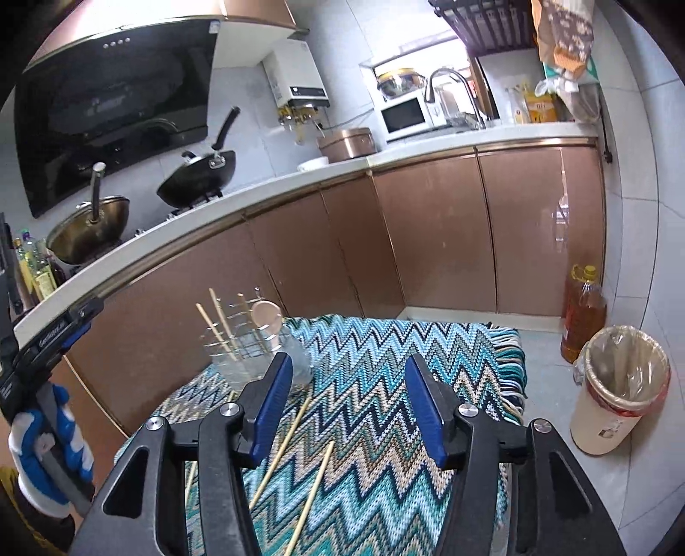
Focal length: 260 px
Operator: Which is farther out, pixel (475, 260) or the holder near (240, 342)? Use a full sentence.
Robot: Out of pixel (475, 260) and the holder near (240, 342), the one further from the camera is pixel (475, 260).
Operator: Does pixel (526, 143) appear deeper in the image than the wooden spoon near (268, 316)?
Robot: yep
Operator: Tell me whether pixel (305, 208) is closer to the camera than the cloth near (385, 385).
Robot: nope
